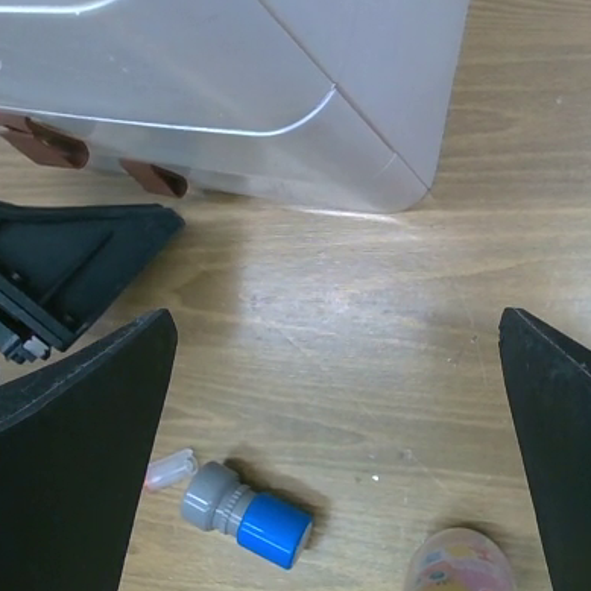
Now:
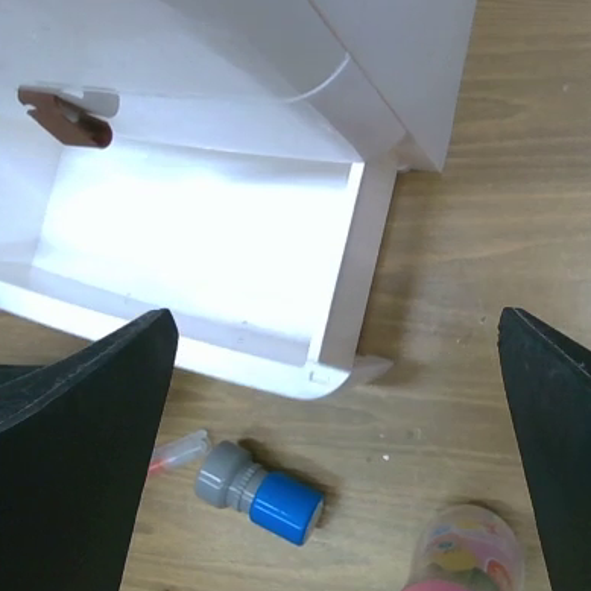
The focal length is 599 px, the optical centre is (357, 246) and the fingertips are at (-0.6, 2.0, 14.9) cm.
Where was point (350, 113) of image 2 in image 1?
[335, 139]
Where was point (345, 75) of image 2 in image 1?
[330, 105]
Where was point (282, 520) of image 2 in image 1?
[270, 543]
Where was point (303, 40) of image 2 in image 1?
[285, 75]
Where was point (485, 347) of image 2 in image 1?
[476, 366]
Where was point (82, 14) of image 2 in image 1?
[48, 52]
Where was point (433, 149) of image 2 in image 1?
[421, 168]
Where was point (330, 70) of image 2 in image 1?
[315, 103]
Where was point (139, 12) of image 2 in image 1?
[108, 53]
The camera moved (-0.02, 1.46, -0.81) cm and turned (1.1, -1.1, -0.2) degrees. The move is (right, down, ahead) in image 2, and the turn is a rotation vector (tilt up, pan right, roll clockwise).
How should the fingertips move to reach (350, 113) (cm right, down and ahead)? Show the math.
Same point in image 1: (335, 139)
Lens distortion: small
With the camera's turn undone = (335, 139) rotated by (-1.1, 1.1, 0.2) degrees = (347, 151)
Shift in y = 151 - 113 = 38 px
Pixels from centre = 151 - 246 = -95 px
Depth = (focal length · move down - pixels from centre · move ahead) / shift = (599 · 1.46 - (-95) · (-0.81)) / 38 = (874.54 - 76.95) / 38 = 797.59 / 38 = 21.0 cm
Right of the camera = (x - centre x) · depth / focal length = (350 - 357) · 21.0 / 599 = -0.2 cm
Down from the camera = (y - centre y) · depth / focal length = (113 - 246) · 21.0 / 599 = -4.7 cm
Offset = (right, down, depth) - fingertips = (-0.2, -4.7, 21.0) - (-0.6, 2.0, 14.9) = (0.4, -6.7, 6.1) cm
Is that point where the fingertips would close? no
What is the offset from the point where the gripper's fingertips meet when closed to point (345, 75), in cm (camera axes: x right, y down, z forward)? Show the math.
Same point in image 1: (330, 105)
Lens distortion: small
With the camera's turn undone = (330, 105) rotated by (-1.1, 1.1, 0.2) degrees = (342, 117)
Shift in y = 117 - 75 = 42 px
Pixels from centre = 117 - 246 = -129 px
Depth = (focal length · move down - pixels from centre · move ahead) / shift = (599 · 1.46 - (-129) · (-0.81)) / 42 = (874.54 - 104.49) / 42 = 770.05 / 42 = 18.3 cm
Right of the camera = (x - centre x) · depth / focal length = (345 - 357) · 18.3 / 599 = -0.4 cm
Down from the camera = (y - centre y) · depth / focal length = (75 - 246) · 18.3 / 599 = -5.2 cm
Offset = (right, down, depth) - fingertips = (-0.4, -5.2, 18.3) - (-0.6, 2.0, 14.9) = (0.2, -7.2, 3.4) cm
Is that point where the fingertips would close? no
